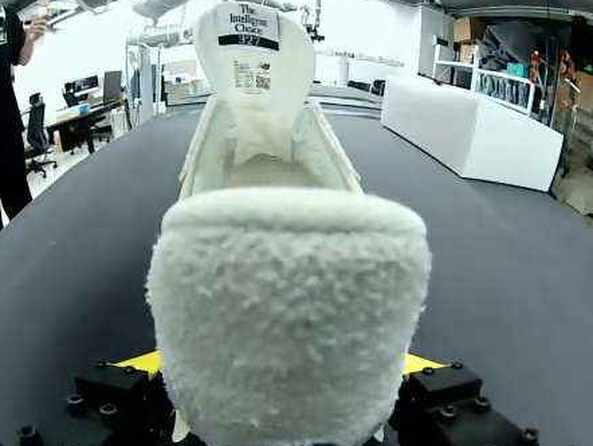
Operator: Camera-to-pixel <463, 183> range? Give it in centimeters.
Robot: 39.7 cm.
Operator: i need the depth for pixel <81, 62>
Give it in centimeters.
Robot: 320.3 cm.
Operator: quick q: pixel <177, 19> under 90 cm from the cam?
Robot: No.
Operator: Distance of pixel <463, 183> relative to pixel <138, 329>? Give it in centimeters.
Robot: 46.4 cm.
Operator: Estimate the distance from the camera to pixel <475, 387>. Give it in centimeters.
Robot: 6.3 cm.
